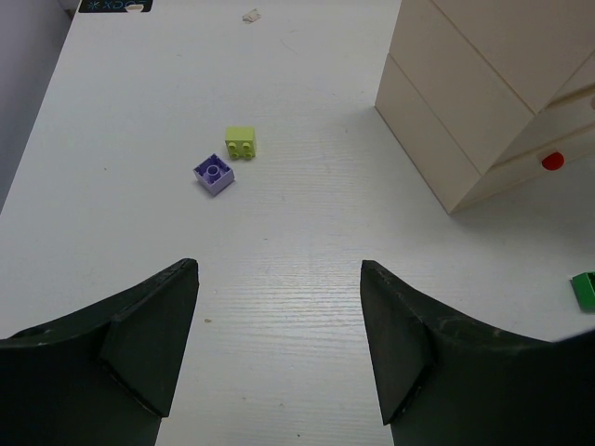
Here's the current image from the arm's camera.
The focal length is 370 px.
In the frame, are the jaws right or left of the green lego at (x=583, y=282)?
left
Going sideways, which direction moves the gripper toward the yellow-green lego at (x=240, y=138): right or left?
left
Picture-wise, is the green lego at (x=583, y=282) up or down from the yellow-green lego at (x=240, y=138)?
down
